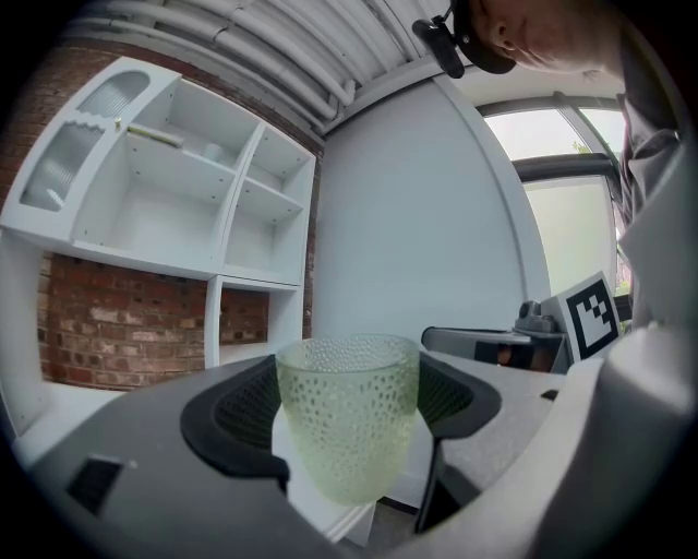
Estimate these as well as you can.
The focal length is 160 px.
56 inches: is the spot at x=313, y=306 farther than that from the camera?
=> No
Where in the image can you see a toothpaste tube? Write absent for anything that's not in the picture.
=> absent
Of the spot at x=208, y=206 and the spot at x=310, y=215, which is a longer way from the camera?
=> The spot at x=310, y=215
